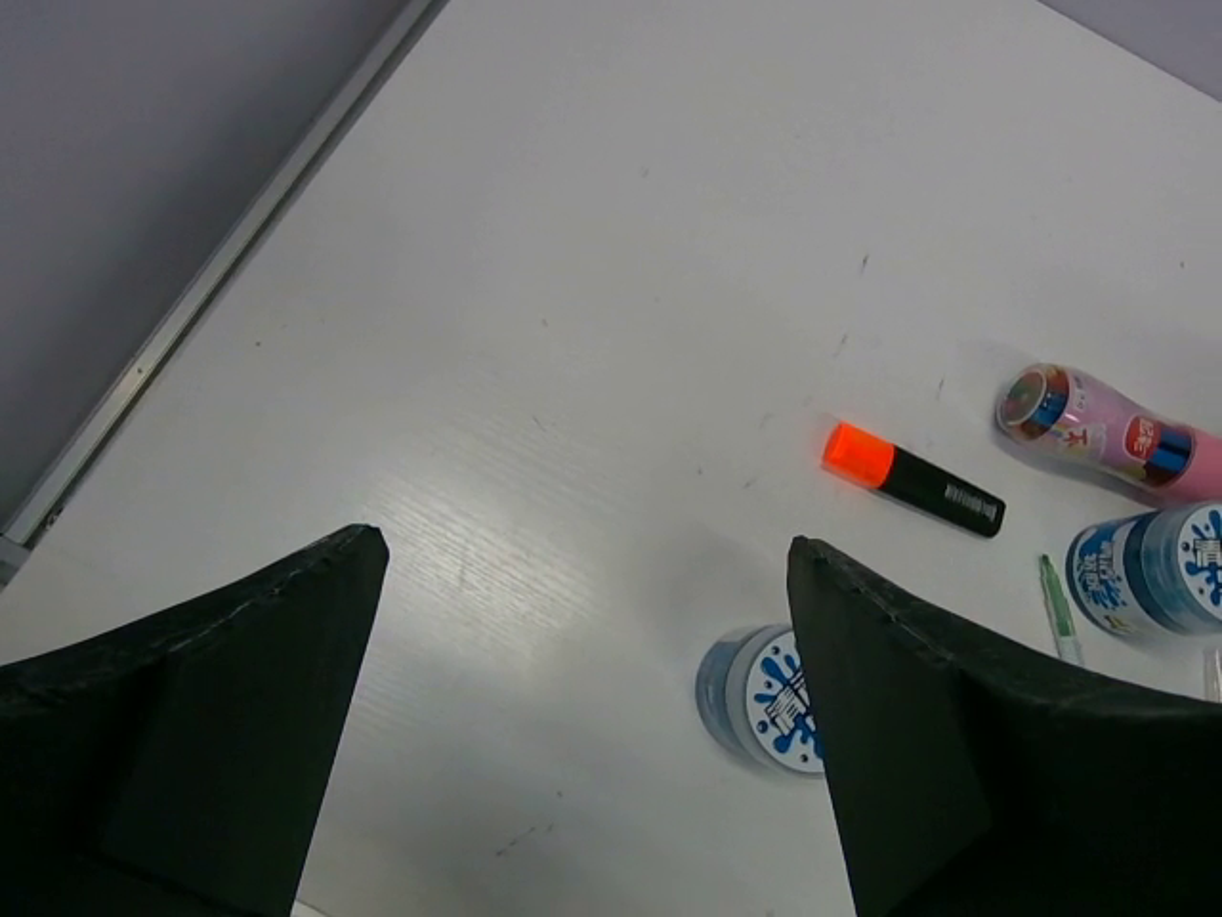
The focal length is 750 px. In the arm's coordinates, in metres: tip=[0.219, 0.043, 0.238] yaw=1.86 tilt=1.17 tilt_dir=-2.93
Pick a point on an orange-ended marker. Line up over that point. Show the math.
Orange-ended marker: at (860, 457)
Going straight down, the gripper lands at: (520, 625)
Gap right in the picture ≈ 0.176 m
Gap up in the picture ≈ 0.089 m
Picture right, in the arm's axes = (cos(yaw), sin(yaw)) = (cos(1.86), sin(1.86)) = (-0.285, 0.958)
Picture up, in the arm's axes = (-sin(yaw), cos(yaw)) = (-0.958, -0.285)
Move = gap right * picture right + gap up * picture up = 0.176 * (-0.285, 0.958) + 0.089 * (-0.958, -0.285) = (-0.135, 0.143) m
Goal = tip + move = (0.219, 0.043) + (-0.135, 0.143) = (0.084, 0.186) m
Length of the move = sqrt((-0.135)^2 + 0.143^2) = 0.197 m
Lined up before the move (within 0.02 m)? 0.197 >= 0.02, so no
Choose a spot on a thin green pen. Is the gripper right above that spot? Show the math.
Thin green pen: at (1054, 597)
Going straight down, the gripper lands at: (520, 625)
Gap right in the picture ≈ 0.291 m
Gap up in the picture ≈ 0.019 m
Picture right, in the arm's axes = (cos(yaw), sin(yaw)) = (cos(1.86), sin(1.86)) = (-0.285, 0.958)
Picture up, in the arm's axes = (-sin(yaw), cos(yaw)) = (-0.958, -0.285)
Move = gap right * picture right + gap up * picture up = 0.291 * (-0.285, 0.958) + 0.019 * (-0.958, -0.285) = (-0.101, 0.273) m
Goal = tip + move = (0.219, 0.043) + (-0.101, 0.273) = (0.118, 0.316) m
Length of the move = sqrt((-0.101)^2 + 0.273^2) = 0.291 m
Lined up (within 0.02 m)? 0.291 >= 0.02, so no
